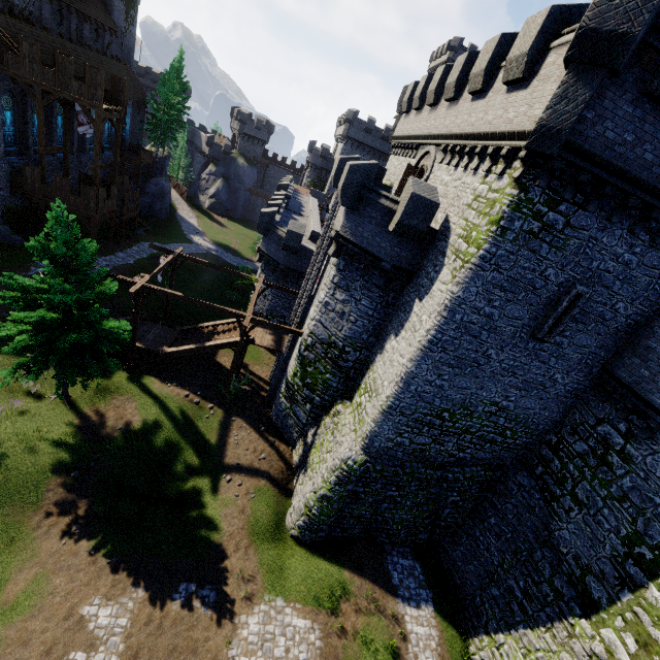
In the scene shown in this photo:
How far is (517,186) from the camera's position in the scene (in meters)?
10.5

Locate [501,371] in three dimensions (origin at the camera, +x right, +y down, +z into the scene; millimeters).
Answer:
(7211, 1754, 13859)

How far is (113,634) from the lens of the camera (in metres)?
12.1

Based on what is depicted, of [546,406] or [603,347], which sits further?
[546,406]

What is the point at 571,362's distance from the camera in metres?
13.8

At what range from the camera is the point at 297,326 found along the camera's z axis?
70.4 feet

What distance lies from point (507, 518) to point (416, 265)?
13.0 metres

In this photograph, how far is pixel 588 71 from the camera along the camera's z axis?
335 inches

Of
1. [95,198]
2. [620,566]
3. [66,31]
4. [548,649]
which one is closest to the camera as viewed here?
[620,566]

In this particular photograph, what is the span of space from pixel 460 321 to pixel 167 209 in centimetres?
5021

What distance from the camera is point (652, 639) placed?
10508 mm

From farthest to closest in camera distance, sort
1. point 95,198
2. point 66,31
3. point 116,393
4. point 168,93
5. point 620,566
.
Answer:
1. point 168,93
2. point 66,31
3. point 95,198
4. point 116,393
5. point 620,566

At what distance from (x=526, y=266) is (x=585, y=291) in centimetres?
249

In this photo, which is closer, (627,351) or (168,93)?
(627,351)

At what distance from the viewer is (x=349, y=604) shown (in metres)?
15.0

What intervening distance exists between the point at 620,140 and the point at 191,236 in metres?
48.6

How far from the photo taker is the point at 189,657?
1216cm

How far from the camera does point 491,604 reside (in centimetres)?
1509

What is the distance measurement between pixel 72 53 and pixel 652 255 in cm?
4623

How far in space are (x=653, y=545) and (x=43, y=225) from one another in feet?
137

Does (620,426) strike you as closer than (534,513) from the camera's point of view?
Yes

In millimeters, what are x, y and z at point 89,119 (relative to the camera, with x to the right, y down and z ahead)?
(-17570, -15387, 24078)

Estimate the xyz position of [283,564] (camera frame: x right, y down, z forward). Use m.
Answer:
(-2.24, 11.21, 15.77)
